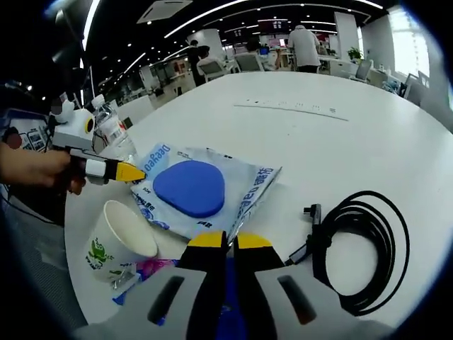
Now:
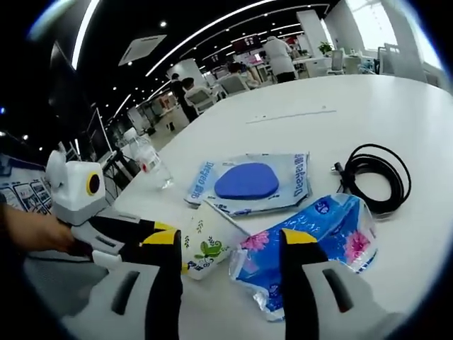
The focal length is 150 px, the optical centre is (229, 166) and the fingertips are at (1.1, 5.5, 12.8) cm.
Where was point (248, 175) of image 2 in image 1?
[193, 178]
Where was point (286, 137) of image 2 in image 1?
[268, 135]
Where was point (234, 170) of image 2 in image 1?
[184, 165]
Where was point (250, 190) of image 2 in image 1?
[185, 200]
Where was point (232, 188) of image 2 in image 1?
[169, 189]
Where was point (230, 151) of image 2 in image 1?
[198, 137]
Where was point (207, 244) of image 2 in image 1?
[95, 244]
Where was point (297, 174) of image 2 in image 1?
[243, 203]
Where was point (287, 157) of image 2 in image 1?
[250, 170]
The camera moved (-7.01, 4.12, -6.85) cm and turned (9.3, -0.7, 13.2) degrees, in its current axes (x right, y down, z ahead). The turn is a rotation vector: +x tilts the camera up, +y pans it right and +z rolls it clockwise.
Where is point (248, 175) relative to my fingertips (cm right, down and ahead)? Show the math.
Same point in image 1: (193, 178)
Lens distortion: small
Corrected for the turn = (193, 178) rotated by (-9.3, 0.7, -13.2) degrees = (200, 211)
Parallax in x = 200 - 248 = -48 px
Pixels from centre = 200 - 229 = -29 px
Depth = (focal length * move right - pixels from centre * move ahead) / parallax = (150 * (-7.01) - (-29) * (-6.85)) / (-48) = (-1051.5 - 198.65) / (-48) = -1250.15 / (-48) = 26.0 cm
Right of the camera = (x - centre x) * depth / focal length = (248 - 229) * 26.0 / 150 = 3.3 cm
Down from the camera = (y - centre y) * depth / focal length = (175 - 166) * 26.0 / 150 = 1.6 cm
From the fingertips = (right, down, depth) - fingertips = (3.3, 1.6, 26.0) - (1.1, 5.5, 12.8) = (2.2, -3.9, 13.2) cm
Between the fingers? no
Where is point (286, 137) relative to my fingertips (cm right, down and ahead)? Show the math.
Same point in image 1: (268, 135)
Lens distortion: too large to triangulate
Depth by eye ≈ 32.1 cm
Right of the camera ≈ 13.0 cm
Down from the camera ≈ -6.8 cm
From the fingertips = (right, down, depth) - fingertips = (13.0, -6.8, 32.1) - (1.1, 5.5, 12.8) = (11.9, -12.3, 19.3) cm
Between the fingers? no
